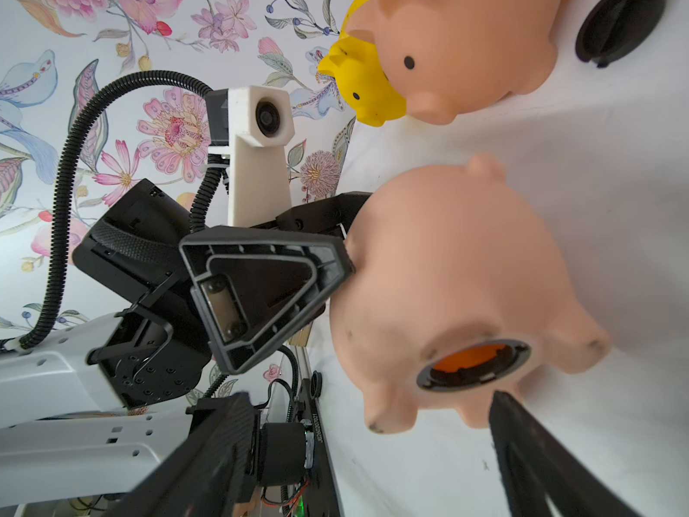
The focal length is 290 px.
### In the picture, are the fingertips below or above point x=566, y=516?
above

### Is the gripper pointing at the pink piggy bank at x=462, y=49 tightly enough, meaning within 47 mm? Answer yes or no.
no

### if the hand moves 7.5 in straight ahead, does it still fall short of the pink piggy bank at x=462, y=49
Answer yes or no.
no

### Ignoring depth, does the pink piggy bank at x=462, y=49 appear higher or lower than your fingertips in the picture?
higher

